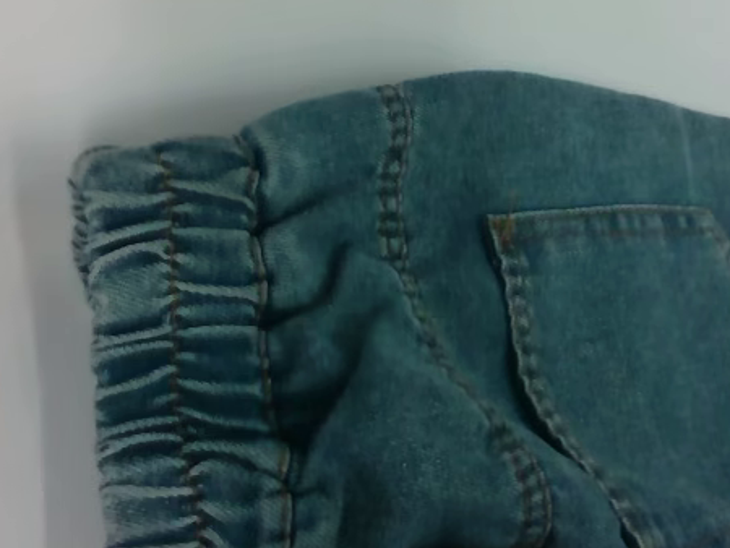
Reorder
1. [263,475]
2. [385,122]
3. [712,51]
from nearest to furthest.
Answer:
[263,475], [385,122], [712,51]

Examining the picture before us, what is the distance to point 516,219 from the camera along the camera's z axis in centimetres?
29.9

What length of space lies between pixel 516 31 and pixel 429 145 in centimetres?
7.7

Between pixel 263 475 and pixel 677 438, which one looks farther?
pixel 677 438

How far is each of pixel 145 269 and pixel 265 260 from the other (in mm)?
29

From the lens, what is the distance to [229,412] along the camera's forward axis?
213 mm

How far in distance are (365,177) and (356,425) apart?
0.07 meters

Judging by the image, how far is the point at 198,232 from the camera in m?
0.22

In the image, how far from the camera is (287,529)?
0.21 meters

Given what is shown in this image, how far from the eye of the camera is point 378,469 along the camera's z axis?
0.725 ft

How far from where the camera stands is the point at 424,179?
0.28m

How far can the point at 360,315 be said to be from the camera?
9.40 inches

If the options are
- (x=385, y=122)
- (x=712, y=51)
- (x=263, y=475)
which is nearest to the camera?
(x=263, y=475)

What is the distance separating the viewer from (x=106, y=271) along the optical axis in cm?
20.6

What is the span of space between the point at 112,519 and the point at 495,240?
14.3 centimetres

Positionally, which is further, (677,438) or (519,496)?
(677,438)

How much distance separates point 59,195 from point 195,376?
5.2 centimetres

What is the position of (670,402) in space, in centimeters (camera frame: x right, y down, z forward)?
(9.6, 4.1, 31.5)

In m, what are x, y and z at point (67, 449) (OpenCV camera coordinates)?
(-0.063, 0.037, 0.206)

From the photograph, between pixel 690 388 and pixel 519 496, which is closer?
pixel 519 496

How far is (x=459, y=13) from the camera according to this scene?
12.55 inches

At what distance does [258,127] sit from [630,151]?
152 millimetres

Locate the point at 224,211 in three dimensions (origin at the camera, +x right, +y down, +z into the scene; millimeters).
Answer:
(-32, -14, 222)
